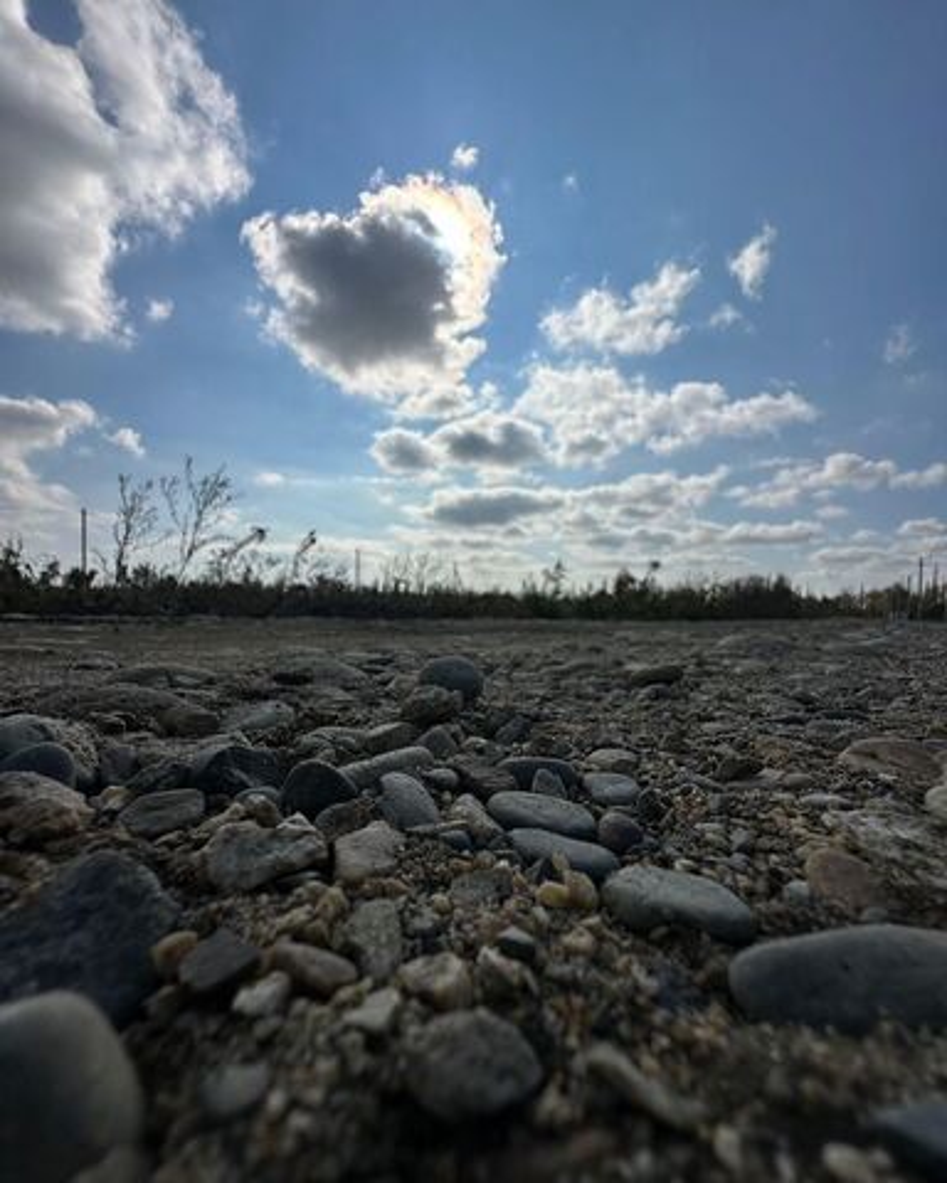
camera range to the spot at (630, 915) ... 28 centimetres
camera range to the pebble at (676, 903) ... 28 centimetres
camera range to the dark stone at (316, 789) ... 37 centimetres
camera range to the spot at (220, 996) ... 23 centimetres
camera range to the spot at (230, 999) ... 23 centimetres
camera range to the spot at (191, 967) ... 24 centimetres
